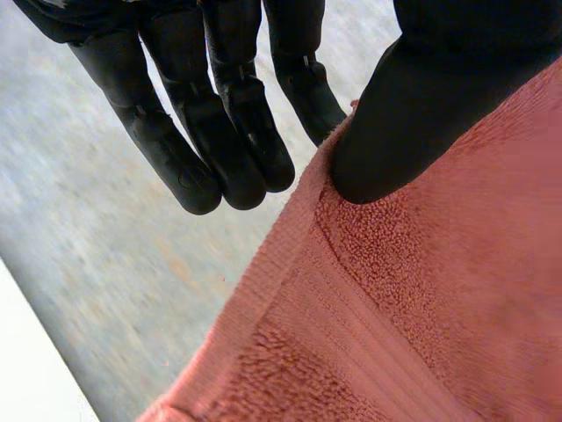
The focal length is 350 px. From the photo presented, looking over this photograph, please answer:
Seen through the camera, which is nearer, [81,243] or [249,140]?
[249,140]

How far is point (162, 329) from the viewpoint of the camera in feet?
1.69

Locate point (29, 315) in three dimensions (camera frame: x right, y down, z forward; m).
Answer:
(-0.394, 0.158, 0.533)

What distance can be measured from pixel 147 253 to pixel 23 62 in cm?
43.1

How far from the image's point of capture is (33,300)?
54.6 centimetres

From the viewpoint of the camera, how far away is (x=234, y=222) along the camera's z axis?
1.739ft

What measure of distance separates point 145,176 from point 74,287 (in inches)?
8.25

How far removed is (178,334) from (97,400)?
0.16m

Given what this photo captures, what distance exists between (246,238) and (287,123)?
196 millimetres

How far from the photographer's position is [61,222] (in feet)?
1.86

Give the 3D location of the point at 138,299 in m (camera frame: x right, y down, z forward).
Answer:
(-0.221, 0.131, 0.528)

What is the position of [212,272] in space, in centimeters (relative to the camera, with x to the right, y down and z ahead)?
(-10.4, 8.8, 52.1)

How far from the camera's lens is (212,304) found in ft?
1.68

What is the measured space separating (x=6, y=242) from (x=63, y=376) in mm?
246

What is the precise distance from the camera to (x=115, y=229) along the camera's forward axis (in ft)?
1.81

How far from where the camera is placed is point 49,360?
510mm

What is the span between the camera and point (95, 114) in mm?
588

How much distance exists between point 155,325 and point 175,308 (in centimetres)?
3.9

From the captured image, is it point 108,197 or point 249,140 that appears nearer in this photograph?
point 249,140

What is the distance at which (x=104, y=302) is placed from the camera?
0.53 metres
